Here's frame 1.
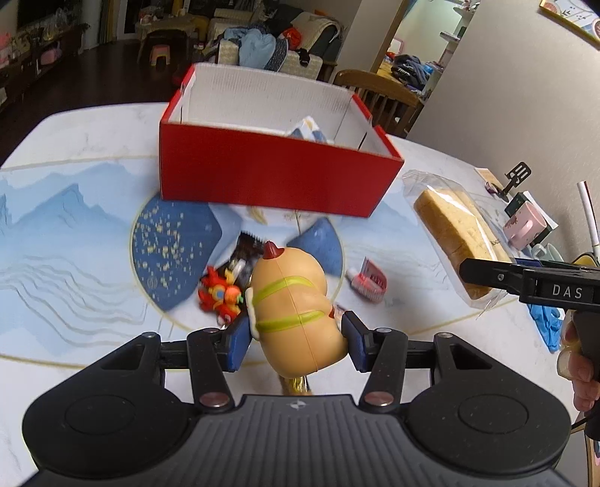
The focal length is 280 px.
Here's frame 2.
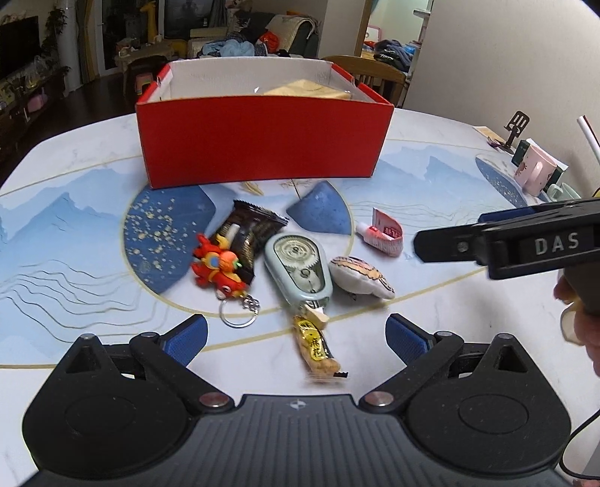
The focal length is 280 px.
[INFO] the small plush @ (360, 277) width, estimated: 25mm
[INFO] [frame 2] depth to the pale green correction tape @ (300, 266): 223mm
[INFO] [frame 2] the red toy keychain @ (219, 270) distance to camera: 209mm
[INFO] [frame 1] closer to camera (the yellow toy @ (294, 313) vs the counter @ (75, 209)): The yellow toy
